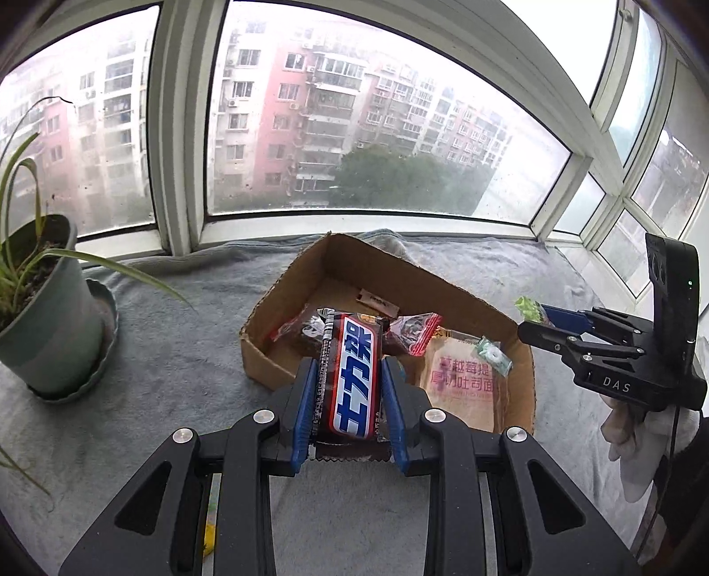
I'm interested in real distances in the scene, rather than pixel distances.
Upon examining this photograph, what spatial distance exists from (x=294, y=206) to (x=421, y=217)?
9.44 inches

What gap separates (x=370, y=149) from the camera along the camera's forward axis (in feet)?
1.14

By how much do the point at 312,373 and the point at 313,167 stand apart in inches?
12.26

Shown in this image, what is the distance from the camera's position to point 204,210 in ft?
1.01

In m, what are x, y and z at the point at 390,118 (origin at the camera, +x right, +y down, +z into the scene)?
(0.057, -0.244, 0.317)

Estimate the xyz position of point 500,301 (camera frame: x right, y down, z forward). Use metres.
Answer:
(0.252, 0.011, 0.405)

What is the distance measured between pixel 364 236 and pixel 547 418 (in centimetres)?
37.0

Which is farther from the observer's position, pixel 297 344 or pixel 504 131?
pixel 504 131

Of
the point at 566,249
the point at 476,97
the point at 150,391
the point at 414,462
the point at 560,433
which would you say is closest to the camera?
the point at 414,462

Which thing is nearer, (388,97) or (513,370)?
(513,370)

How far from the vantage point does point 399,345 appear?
9.03 inches

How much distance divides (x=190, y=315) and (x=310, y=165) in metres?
0.24

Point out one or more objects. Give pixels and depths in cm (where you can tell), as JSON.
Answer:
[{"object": "chocolate bar", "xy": [350, 376], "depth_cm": 10.3}, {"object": "flat pink-printed bread pack", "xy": [460, 380], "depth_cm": 22.2}, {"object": "potted plant", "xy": [40, 305]}]

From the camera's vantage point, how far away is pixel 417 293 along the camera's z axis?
0.995 feet

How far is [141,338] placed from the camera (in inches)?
8.23

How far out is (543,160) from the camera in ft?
1.60

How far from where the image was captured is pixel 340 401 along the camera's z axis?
96 mm

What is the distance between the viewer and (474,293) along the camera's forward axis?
39.9cm
